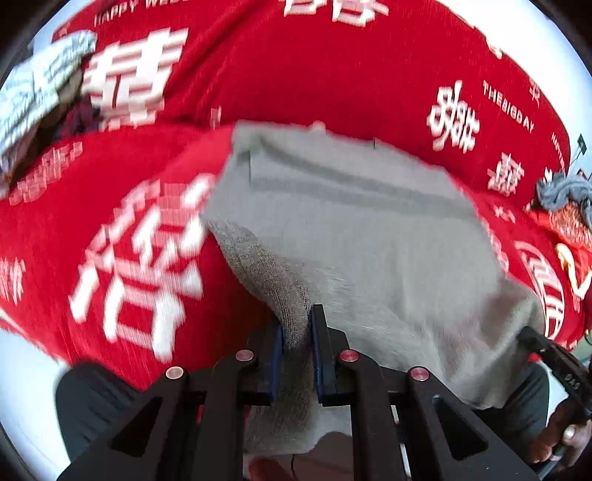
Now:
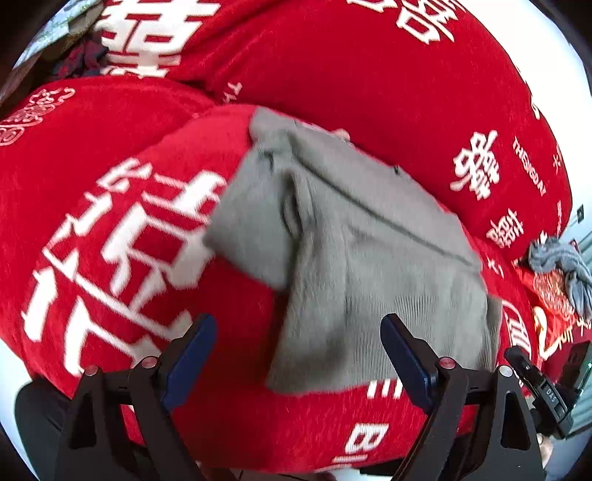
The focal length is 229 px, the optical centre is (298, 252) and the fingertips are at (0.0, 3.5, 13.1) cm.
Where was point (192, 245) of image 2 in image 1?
[194, 225]
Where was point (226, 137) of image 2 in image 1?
[214, 150]
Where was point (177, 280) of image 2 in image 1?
[185, 250]
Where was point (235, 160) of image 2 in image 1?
[221, 164]
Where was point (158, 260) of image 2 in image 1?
[171, 240]
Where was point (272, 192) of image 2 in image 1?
[251, 179]
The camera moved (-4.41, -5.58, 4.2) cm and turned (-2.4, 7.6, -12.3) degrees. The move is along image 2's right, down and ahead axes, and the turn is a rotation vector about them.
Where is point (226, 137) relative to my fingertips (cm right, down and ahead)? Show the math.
In image 1: (214, 150)
Lens distortion: too large to triangulate
Estimated depth ≈ 25.2 cm
Right of the camera ≈ -9.0 cm
Down from the camera ≈ -14.4 cm
Offset = (right, down, depth) − fingertips = (-9.0, -14.4, 25.2) − (0.0, 3.5, 13.1) = (-9.0, -17.9, 12.1) cm
Between the fingers? no
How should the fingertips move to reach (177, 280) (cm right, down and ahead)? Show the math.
In image 1: (185, 250)
Lens distortion: too large to triangulate
Estimated depth ≈ 13.6 cm
Right of the camera ≈ -8.0 cm
Down from the camera ≈ 1.8 cm
Offset = (right, down, depth) − fingertips = (-8.0, 1.8, 13.6) − (0.0, 3.5, 13.1) = (-8.0, -1.7, 0.5) cm
Between the fingers? no
